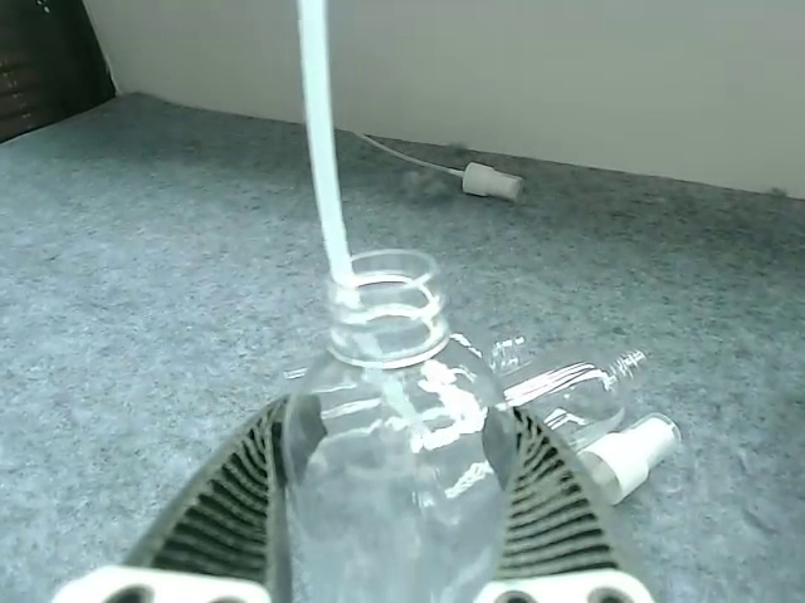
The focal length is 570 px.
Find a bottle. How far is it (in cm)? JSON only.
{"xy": [400, 439], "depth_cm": 10.3}
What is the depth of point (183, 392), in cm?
28.8
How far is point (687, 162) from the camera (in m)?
0.415
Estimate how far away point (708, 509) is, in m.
0.219
